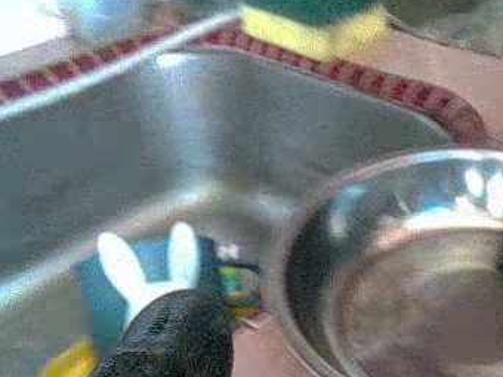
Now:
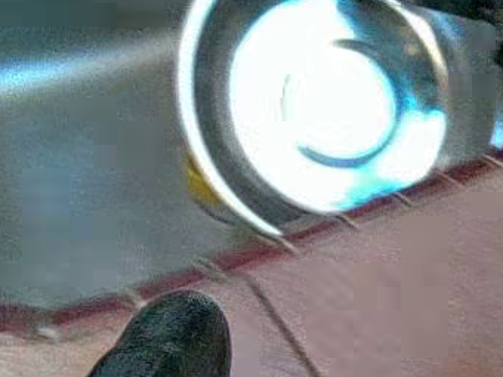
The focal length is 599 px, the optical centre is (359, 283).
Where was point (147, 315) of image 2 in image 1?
on the gripper
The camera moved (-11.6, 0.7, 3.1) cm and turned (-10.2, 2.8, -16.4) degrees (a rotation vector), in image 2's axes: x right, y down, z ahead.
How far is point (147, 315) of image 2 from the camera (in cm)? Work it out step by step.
Match in image 1: it moves with the camera, so can't triangulate
Depth ≈ 8.8 cm
